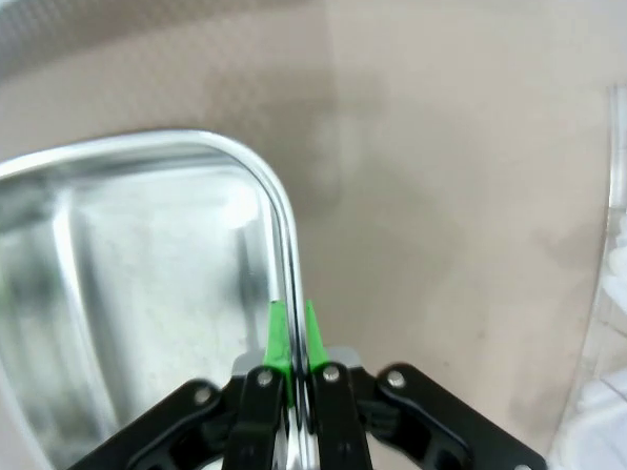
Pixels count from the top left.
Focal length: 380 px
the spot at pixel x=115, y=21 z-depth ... 15.1 cm.
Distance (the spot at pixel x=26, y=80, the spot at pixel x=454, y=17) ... 22.6 cm.
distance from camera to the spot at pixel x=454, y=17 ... 15.7 cm.
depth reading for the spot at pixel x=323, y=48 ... 15.8 cm.
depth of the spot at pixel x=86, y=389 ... 17.4 cm.
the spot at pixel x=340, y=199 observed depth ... 17.2 cm.
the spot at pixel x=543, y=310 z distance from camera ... 18.6 cm.
